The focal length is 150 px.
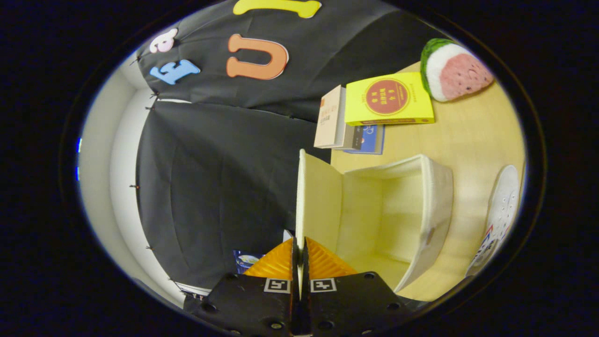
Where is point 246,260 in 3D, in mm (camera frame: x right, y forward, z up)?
(-383, 793, -677)

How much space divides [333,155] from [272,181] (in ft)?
1.44

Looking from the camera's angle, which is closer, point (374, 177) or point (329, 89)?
point (374, 177)

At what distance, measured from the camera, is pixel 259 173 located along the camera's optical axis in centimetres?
92.3

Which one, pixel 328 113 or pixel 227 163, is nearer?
pixel 328 113

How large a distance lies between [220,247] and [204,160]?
72.0cm

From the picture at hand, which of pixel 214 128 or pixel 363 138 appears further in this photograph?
pixel 214 128

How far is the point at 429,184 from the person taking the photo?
0.483 feet

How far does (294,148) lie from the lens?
0.97m

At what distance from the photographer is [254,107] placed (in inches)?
35.41

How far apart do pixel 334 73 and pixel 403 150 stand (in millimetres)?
441

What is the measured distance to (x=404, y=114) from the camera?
0.29m

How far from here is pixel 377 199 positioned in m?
0.34

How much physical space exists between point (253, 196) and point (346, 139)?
2.342 ft

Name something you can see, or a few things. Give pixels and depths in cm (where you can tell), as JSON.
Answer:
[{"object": "white lace-up sneaker", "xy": [501, 213]}, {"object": "blue book", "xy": [372, 139], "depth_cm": 42.2}, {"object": "yellow hardcover book", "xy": [390, 99], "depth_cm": 31.0}]

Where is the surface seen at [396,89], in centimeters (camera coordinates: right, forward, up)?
(25.4, 29.2, 26.2)

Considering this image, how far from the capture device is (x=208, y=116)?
81.3 cm

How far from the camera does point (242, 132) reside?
2.889 feet
